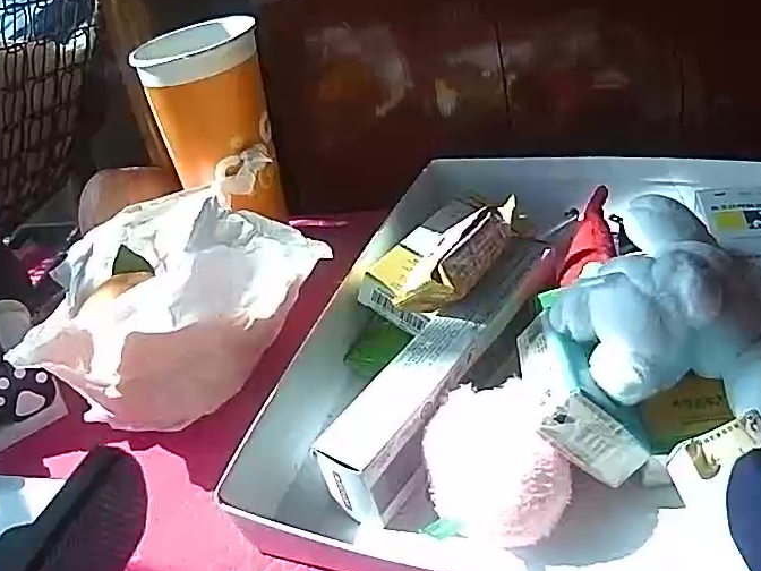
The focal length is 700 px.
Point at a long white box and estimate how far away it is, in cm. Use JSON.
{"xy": [409, 407], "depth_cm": 29.3}
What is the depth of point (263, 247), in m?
0.34
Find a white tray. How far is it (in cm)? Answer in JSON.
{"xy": [285, 418], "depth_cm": 32.1}
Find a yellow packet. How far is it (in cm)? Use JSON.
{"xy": [445, 258], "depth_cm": 33.6}
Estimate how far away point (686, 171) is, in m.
0.44
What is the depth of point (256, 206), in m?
0.46
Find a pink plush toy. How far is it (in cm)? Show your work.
Location: (502, 463)
Endpoints: (428, 480), (564, 454)
Apparent size = sqrt((564 - 428)^2 + (480 - 454)^2) = 138 px
Actual size: about 5.5 cm
Distance = focal length * actual size / apparent size = 700 * 5.5 / 138 = 27.9 cm
